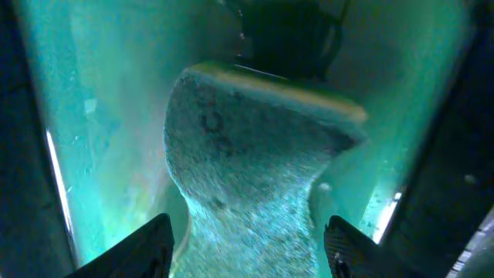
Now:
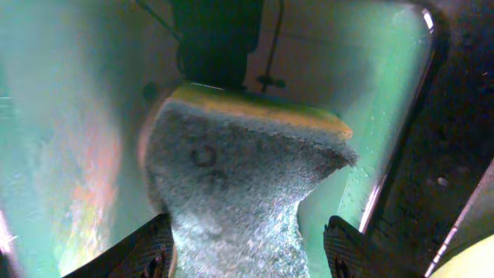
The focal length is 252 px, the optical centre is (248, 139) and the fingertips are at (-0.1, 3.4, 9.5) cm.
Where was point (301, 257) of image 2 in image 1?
[309, 245]
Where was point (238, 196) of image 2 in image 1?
[241, 164]
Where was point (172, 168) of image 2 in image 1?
[185, 132]
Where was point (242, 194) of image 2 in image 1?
[245, 163]
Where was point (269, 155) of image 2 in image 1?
[273, 126]
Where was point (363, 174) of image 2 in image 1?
[393, 175]
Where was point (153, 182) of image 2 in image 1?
[171, 145]
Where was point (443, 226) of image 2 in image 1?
[468, 229]
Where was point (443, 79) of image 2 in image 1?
[480, 68]
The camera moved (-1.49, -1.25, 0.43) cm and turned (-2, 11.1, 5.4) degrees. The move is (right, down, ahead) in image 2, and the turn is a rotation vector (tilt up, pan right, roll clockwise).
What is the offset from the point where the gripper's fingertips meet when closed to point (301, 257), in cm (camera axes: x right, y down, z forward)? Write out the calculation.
In image 1: (309, 245)
Lens distortion: small
Without the rotation = (309, 245) rotated by (2, -11.1, -5.4) degrees = (267, 228)
Shift in x = 267 - 301 = -34 px
Pixels from centre = 267 - 248 = 19 px
Depth = (focal length * move right - pixels from centre * move ahead) / shift = (252 * (-1.49) - 19 * 0.43) / (-34) = (-375.48 - 8.17) / (-34) = -383.65 / (-34) = 11.3 cm
Right of the camera = (x - centre x) * depth / focal length = (301 - 248) * 11.3 / 252 = 2.4 cm
Down from the camera = (y - centre y) * depth / focal length = (257 - 139) * 11.3 / 252 = 5.3 cm
From the fingertips = (right, down, depth) - fingertips = (2.4, 5.3, 11.3) - (-0.1, 3.4, 9.5) = (2.5, 1.9, 1.8) cm
Would closing now pinch that exact spot? no
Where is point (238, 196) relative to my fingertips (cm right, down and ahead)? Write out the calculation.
In image 1: (241, 164)
Lens distortion: small
Without the rotation = (241, 164) rotated by (2, -11.1, -5.4) degrees = (193, 159)
Shift in x = 193 - 238 = -45 px
Pixels from centre = 193 - 248 = -55 px
Depth = (focal length * move right - pixels from centre * move ahead) / shift = (252 * (-1.49) - (-55) * 0.43) / (-45) = (-375.48 - (-23.65)) / (-45) = -351.83 / (-45) = 7.8 cm
Right of the camera = (x - centre x) * depth / focal length = (238 - 248) * 7.8 / 252 = -0.3 cm
Down from the camera = (y - centre y) * depth / focal length = (196 - 139) * 7.8 / 252 = 1.8 cm
From the fingertips = (right, down, depth) - fingertips = (-0.3, 1.8, 7.8) - (-0.1, 3.4, 9.5) = (-0.2, -1.6, -1.7) cm
Would closing now pinch that exact spot? no
